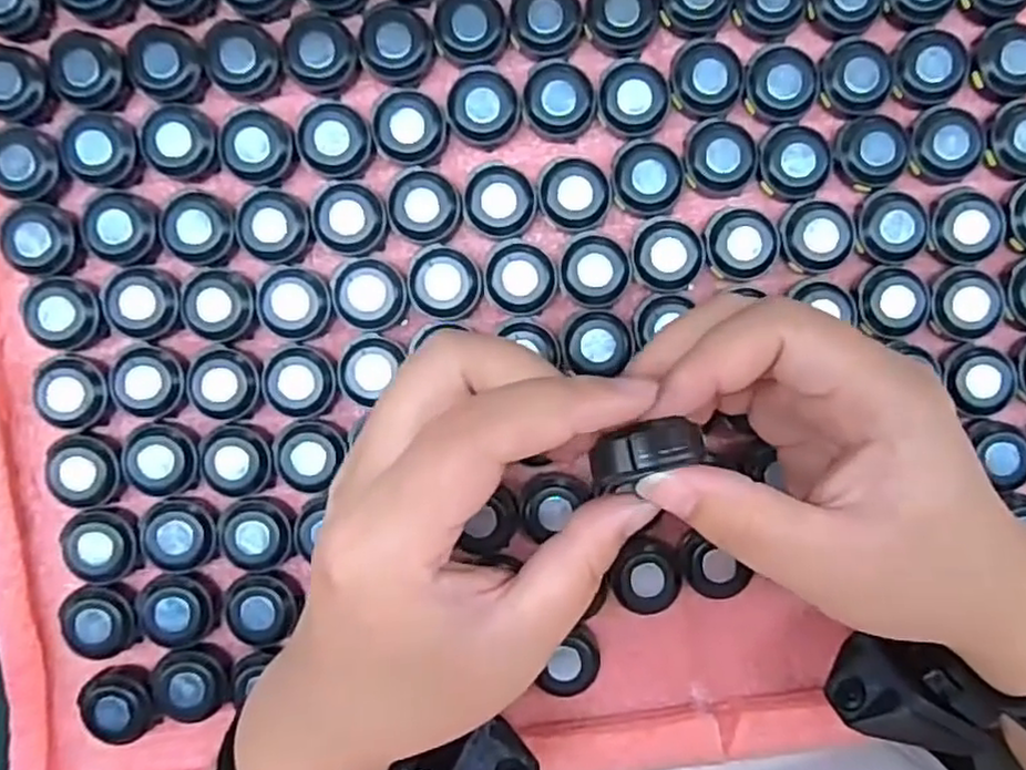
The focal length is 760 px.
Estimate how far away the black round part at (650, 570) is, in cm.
31.2
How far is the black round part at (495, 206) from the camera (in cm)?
30.7
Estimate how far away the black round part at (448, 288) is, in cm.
30.8
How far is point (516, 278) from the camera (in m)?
0.304
